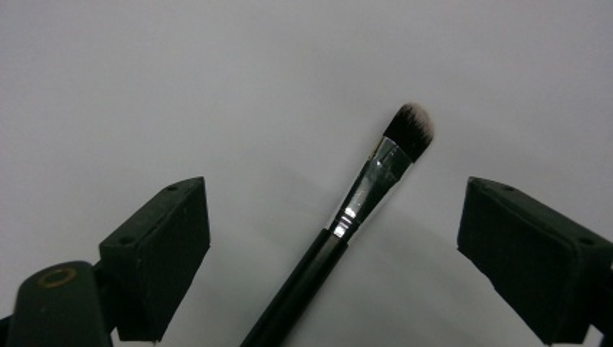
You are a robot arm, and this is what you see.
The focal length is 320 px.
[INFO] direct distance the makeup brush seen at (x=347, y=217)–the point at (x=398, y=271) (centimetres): 2.9
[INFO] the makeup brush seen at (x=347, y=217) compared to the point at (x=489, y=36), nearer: makeup brush seen at (x=347, y=217)
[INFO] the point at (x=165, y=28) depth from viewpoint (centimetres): 15.0
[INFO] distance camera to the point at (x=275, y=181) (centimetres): 13.2
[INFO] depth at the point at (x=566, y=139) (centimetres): 14.3
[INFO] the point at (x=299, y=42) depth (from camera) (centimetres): 15.1
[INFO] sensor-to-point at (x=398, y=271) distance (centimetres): 12.4
